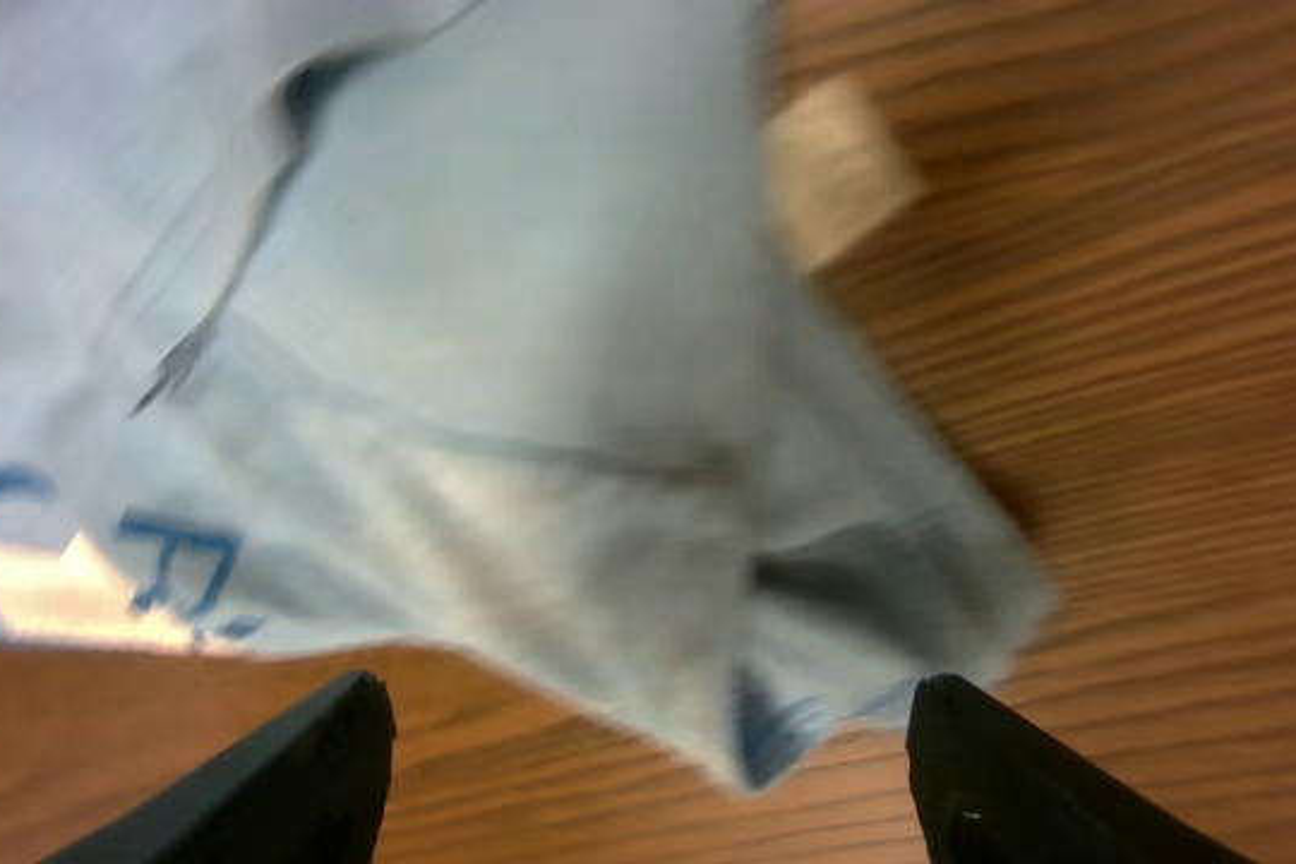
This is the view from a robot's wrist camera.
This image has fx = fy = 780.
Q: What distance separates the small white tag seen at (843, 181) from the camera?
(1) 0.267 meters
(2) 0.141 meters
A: 2
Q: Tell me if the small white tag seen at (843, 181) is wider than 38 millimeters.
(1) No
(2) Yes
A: 1
